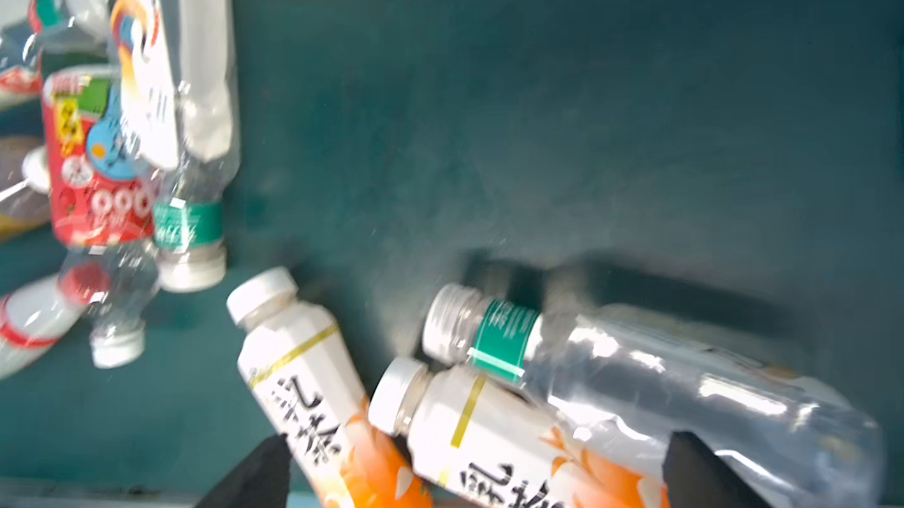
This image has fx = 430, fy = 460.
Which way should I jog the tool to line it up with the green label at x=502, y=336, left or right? Right, judging by the image.
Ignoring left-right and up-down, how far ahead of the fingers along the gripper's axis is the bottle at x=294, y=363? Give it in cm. 13.6 centimeters or so.
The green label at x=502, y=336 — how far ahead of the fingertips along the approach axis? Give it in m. 0.114 meters along the approach axis.
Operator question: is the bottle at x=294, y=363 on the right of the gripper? No.
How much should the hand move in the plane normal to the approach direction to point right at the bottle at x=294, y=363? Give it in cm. The sideways and vertical offset from the gripper's axis to the bottle at x=294, y=363 is 10.5 centimeters to the left and 10.8 centimeters down.
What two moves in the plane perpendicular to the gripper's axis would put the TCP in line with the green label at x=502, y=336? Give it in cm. It's 2.0 centimeters to the right and 6.9 centimeters down in the gripper's frame.
